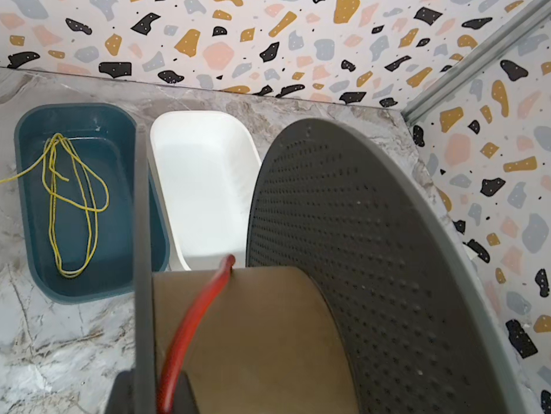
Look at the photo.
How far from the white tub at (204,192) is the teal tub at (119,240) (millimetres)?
Straight line: 155 millimetres.
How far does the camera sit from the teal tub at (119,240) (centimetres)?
That's 49.5 centimetres.
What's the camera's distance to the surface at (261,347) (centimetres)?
Its depth is about 13.1 centimetres.
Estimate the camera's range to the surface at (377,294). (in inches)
4.8 inches from the camera.
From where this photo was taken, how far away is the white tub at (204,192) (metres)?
Maybe 0.600 metres.
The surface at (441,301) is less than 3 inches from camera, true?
No.
